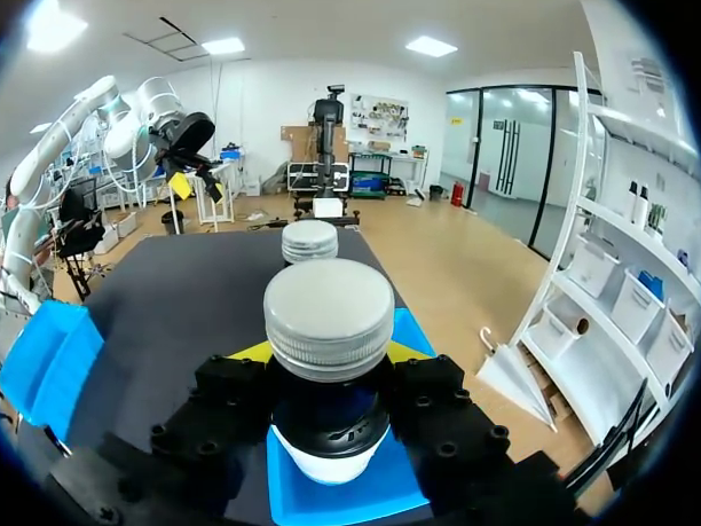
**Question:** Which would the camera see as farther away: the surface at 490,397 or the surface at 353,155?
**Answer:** The surface at 353,155

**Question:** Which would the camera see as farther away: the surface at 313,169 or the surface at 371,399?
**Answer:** The surface at 313,169

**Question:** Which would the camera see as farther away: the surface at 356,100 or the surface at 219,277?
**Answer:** The surface at 356,100

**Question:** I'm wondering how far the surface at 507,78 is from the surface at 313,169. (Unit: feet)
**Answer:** 11 ft

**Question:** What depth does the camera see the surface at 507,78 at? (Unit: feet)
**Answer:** 7 ft

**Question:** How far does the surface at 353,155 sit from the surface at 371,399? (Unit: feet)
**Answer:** 13 ft

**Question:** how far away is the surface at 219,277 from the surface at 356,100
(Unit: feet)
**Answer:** 14 ft

